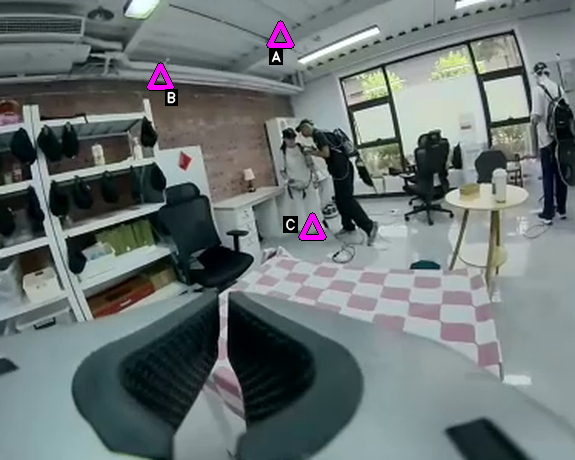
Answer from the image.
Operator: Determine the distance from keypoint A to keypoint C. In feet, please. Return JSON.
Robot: {"value_ft": 10}
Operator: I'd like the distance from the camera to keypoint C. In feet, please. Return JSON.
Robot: {"value_ft": 13}
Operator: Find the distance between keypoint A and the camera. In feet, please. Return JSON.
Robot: {"value_ft": 9}
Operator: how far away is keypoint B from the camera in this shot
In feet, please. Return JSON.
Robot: {"value_ft": 7}
